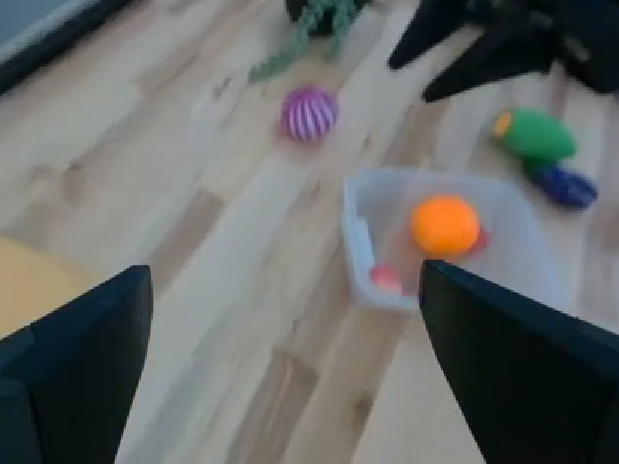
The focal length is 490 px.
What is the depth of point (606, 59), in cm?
26.9
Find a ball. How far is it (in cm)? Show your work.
Pixel: (310, 110)
Edges: (281, 114), (338, 114)
Span in the image = 338 - 281 = 57 px
Physical span ≈ 5.3 cm
Depth = focal length · physical span / span in the image = 490 · 5.3 / 57 = 45.6 cm
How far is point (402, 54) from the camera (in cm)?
37.0
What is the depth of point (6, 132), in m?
0.417
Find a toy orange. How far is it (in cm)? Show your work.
Pixel: (446, 223)
Edges: (411, 226), (479, 226)
Span in the image = 479 - 411 = 68 px
Physical span ≈ 5.5 cm
Depth = focal length · physical span / span in the image = 490 · 5.5 / 68 = 39.6 cm
